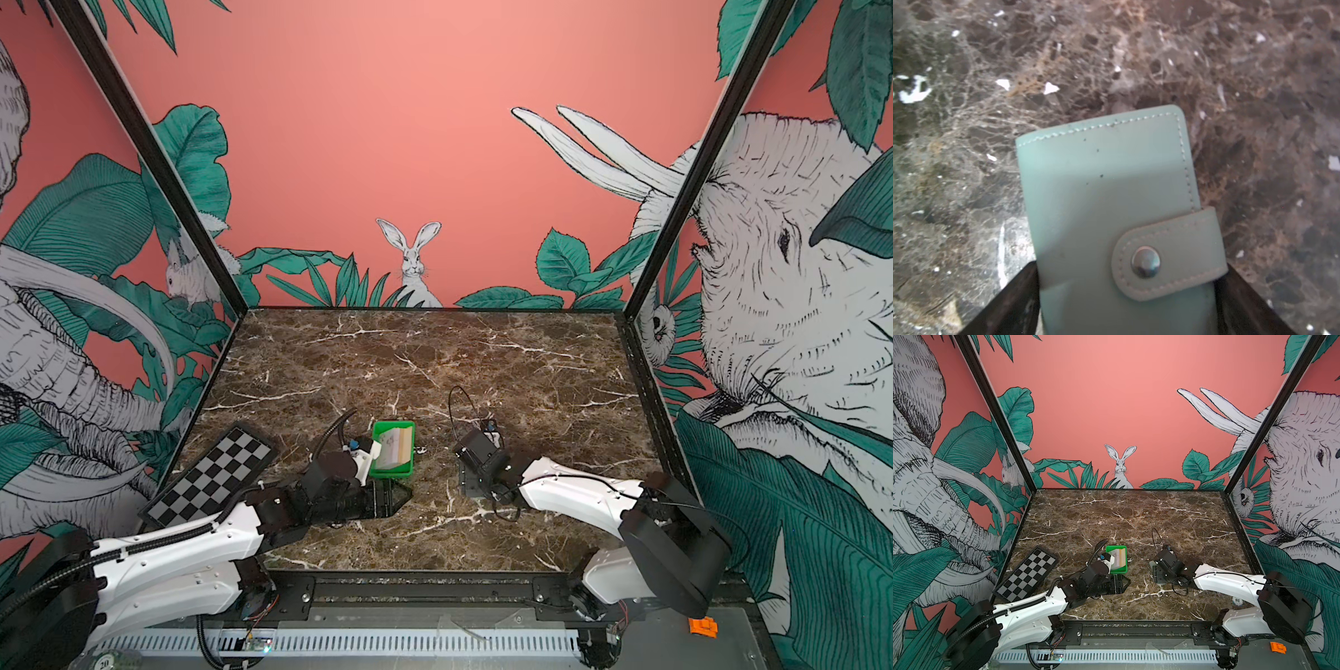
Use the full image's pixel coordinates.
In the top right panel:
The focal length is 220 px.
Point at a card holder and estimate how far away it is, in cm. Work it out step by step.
Location: (1109, 182)
Edge pixels: (1034, 245), (1216, 216)
Size in the image = sqrt((1216 - 1034)**2 + (245 - 216)**2) = 184 px
Actual size ~ 7.4 cm
Depth = focal length * actual size / size in the image = 220 * 7.4 / 184 = 8.8 cm
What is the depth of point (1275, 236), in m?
0.111
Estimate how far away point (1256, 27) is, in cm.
11.0
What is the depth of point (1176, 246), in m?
0.080
